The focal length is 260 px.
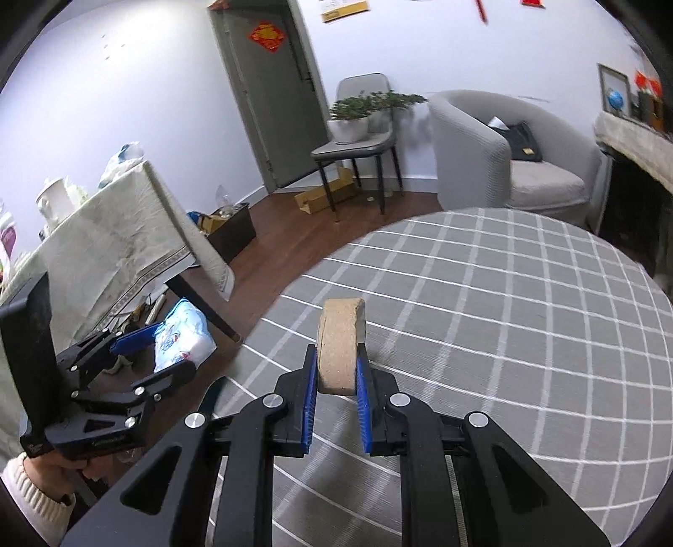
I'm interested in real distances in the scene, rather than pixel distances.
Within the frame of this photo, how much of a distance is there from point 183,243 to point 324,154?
95.0 centimetres

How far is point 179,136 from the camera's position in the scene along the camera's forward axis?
4.645 feet

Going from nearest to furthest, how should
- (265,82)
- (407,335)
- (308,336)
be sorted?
(407,335) → (308,336) → (265,82)

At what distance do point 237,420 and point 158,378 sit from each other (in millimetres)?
124

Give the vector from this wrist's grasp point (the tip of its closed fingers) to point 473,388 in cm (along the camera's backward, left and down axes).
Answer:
(-1.1, -8.8, 3.1)

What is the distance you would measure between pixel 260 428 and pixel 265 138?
2500 mm

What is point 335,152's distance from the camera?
1.20m

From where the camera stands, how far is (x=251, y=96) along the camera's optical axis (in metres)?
1.77

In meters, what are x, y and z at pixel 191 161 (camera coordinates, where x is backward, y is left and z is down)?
(-1.569, 1.083, -0.918)

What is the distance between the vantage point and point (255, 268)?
132.7 cm

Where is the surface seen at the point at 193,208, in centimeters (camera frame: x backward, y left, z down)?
(-169.4, 108.1, -56.9)

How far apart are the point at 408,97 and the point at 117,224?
136.3 cm

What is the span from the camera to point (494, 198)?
26.85 inches

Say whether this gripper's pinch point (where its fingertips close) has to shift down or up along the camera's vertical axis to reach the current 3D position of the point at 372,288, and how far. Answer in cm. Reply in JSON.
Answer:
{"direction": "up", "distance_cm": 3.2}

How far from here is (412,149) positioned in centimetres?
141.2

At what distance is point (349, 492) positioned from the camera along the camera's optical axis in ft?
0.36

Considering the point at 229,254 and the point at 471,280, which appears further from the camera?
the point at 229,254

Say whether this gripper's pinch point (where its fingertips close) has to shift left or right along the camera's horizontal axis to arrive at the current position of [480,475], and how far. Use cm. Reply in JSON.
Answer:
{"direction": "right", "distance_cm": 3.4}

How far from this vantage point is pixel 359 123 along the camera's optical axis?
45.41 inches

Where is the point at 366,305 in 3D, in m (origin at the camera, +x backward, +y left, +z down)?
(-0.221, -0.027, 0.018)

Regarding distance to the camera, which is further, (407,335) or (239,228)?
(239,228)

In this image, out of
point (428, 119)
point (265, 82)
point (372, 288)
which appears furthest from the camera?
point (265, 82)

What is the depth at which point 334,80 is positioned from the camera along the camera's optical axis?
4.258ft

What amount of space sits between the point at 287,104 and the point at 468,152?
206.2cm

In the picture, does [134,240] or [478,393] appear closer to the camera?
[478,393]

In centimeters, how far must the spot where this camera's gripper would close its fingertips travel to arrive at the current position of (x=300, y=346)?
8.0

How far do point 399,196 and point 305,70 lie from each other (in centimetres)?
178.7
